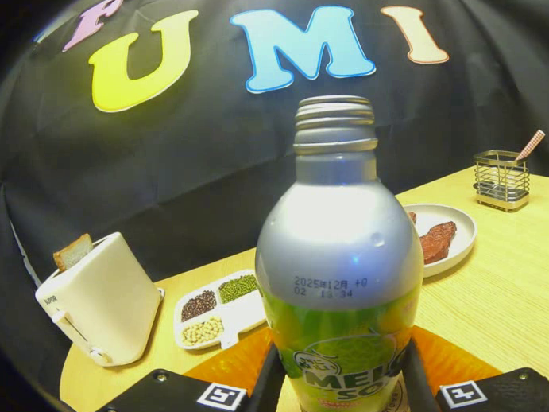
So how far away from us is the silver bottle @ <337, 246> in this picture? Report lengths in cm. Roughly is fine.
7
So how far away from us is the orange mat @ <456, 365> in this picture? Report lengths in cm. Roughly is fine.
7
So how far away from us is pixel <516, 292> in this picture? Report lengths in cm. Roughly is fine.
17
So how far away from us is pixel <534, 110> in this picture? Report lengths in cm. Roughly is fine.
47
